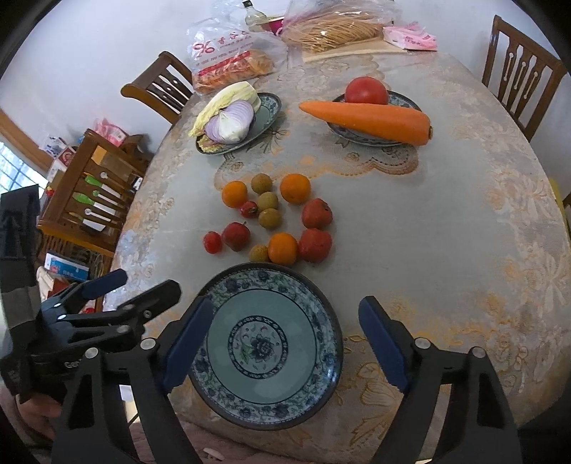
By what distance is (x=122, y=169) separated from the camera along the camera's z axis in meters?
0.65

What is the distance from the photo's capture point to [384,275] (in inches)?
7.80

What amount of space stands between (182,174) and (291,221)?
26.0 centimetres

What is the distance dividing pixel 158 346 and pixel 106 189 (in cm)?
84.5

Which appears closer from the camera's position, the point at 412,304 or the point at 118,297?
the point at 412,304

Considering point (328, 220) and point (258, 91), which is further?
point (258, 91)

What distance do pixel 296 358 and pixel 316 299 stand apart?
0.200 ft

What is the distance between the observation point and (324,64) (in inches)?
15.60

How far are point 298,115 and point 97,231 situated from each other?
1882 mm

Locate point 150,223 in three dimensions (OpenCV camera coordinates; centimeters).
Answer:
(-25.4, -3.0, 35.2)

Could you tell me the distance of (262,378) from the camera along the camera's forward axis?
0.19m

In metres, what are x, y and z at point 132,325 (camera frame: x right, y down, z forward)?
(-0.082, 0.046, 0.090)

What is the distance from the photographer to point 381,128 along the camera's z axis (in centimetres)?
21.3

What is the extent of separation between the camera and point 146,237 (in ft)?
1.12

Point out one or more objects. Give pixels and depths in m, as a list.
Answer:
- empty blue-patterned plate [222, 307]: 0.232 m

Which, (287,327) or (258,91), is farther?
(258,91)

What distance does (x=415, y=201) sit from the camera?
21.4 cm

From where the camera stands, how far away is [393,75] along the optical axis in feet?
1.03
